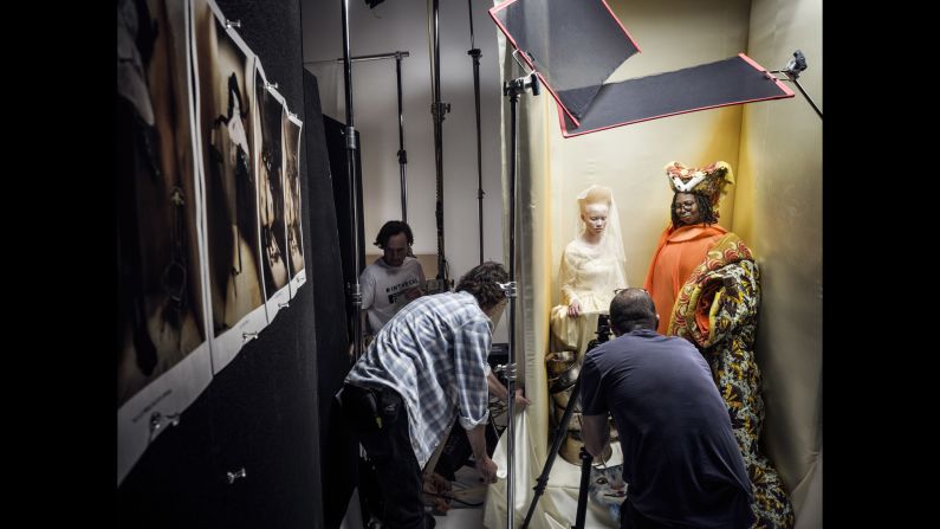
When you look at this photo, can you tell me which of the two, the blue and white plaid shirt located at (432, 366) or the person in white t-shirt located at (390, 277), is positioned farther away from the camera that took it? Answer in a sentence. It would be the person in white t-shirt.
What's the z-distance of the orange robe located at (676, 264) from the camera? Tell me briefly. About 3.34 m.
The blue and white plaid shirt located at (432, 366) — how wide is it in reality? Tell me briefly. Just about 0.50 m.
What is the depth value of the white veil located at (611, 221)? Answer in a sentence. It's about 3.51 m away.
